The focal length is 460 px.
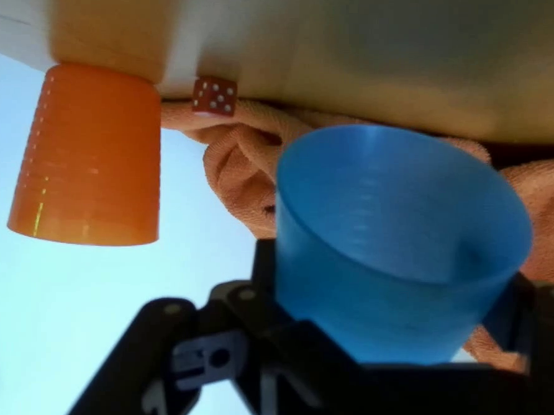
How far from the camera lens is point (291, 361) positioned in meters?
0.09

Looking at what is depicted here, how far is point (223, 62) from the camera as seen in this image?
16.8cm

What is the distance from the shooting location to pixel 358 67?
0.474 ft

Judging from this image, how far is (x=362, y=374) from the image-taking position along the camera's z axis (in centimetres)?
8.0

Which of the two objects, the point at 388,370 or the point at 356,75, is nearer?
the point at 388,370

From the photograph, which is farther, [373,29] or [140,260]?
[140,260]

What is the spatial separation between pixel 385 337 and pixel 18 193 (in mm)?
192

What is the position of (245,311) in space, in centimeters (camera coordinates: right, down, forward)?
(-0.8, 2.5, 11.1)

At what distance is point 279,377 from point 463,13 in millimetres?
83

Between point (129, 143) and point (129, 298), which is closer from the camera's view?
point (129, 143)

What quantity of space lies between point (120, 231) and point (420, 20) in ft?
0.59

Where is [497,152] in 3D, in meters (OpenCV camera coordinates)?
(0.131, -0.033, 0.270)

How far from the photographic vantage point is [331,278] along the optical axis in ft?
0.38

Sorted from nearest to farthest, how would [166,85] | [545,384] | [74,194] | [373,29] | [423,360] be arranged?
[545,384] → [373,29] → [423,360] → [74,194] → [166,85]

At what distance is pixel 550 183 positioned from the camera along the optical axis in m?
0.23

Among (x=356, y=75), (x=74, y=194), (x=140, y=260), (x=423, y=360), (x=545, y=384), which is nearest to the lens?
(x=545, y=384)

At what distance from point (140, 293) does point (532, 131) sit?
1.549 ft

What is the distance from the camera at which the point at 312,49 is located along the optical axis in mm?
132

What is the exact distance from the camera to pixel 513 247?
13.4cm

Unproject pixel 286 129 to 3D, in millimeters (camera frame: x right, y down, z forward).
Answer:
(5, -40, 232)

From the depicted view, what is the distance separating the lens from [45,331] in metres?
0.57

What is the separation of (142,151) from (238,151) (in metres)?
0.09

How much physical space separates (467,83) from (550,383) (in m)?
0.09
